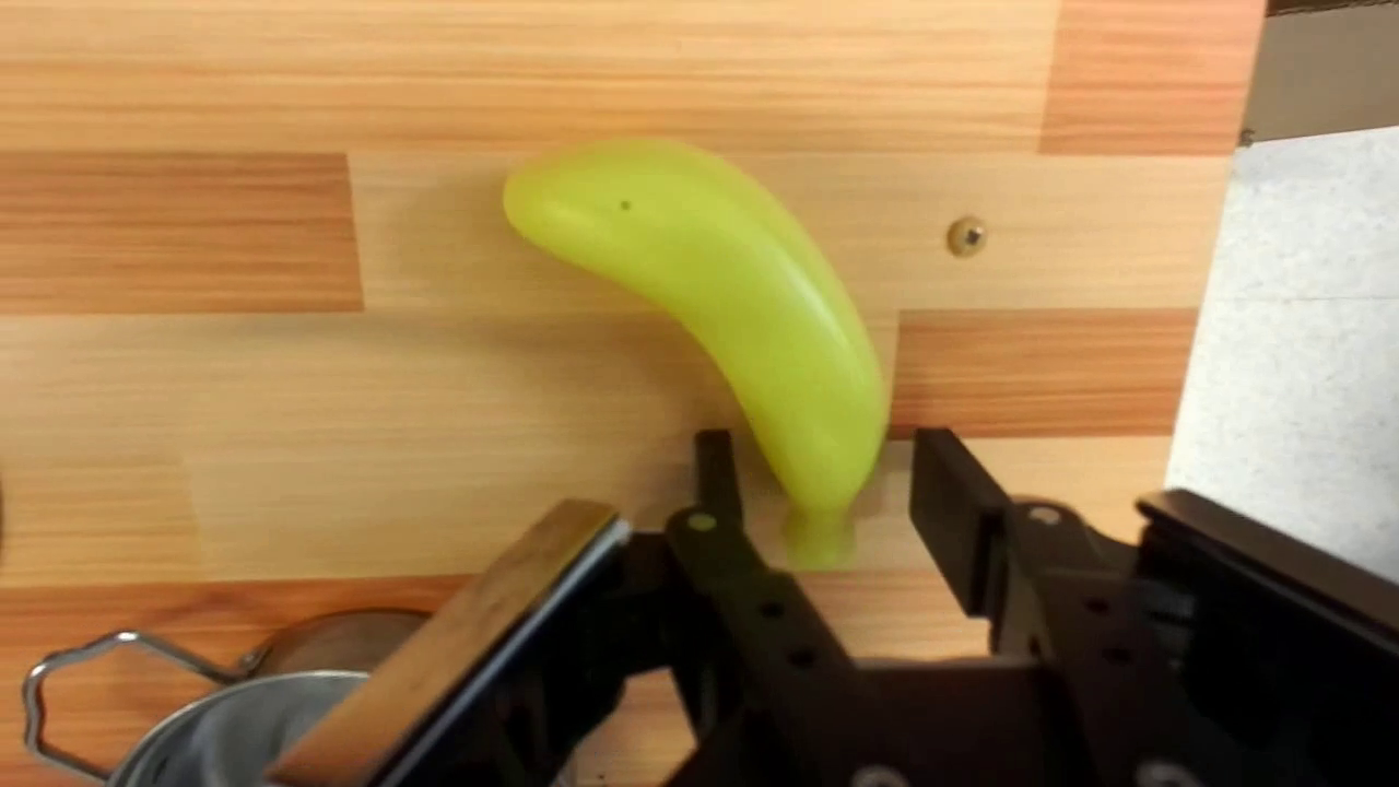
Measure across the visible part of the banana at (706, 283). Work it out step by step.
Real size ~ 8.5 cm
Edge pixels: (588, 145), (869, 475)
Apparent size = sqrt((869 - 588)**2 + (475 - 145)**2) = 433 px
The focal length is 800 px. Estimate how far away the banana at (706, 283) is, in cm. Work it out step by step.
Distance = focal length * real size / apparent size = 800 * 8.5 / 433 = 15.7 cm
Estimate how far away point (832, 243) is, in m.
0.162
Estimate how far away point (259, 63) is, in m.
0.145
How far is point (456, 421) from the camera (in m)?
0.170
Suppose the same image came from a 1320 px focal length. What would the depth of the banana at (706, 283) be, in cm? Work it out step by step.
Distance = focal length * real size / apparent size = 1320 * 8.5 / 433 = 25.9 cm
